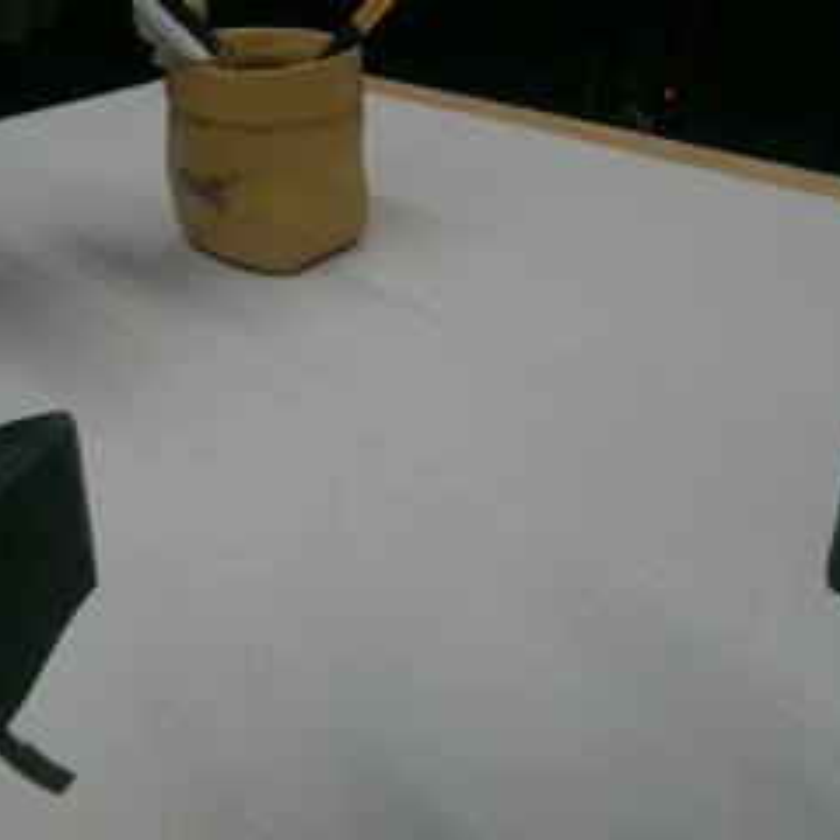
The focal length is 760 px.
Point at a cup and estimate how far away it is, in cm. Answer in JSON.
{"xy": [271, 148], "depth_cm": 27.4}
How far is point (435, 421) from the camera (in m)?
0.227
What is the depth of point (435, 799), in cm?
13.7
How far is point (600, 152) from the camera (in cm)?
42.0
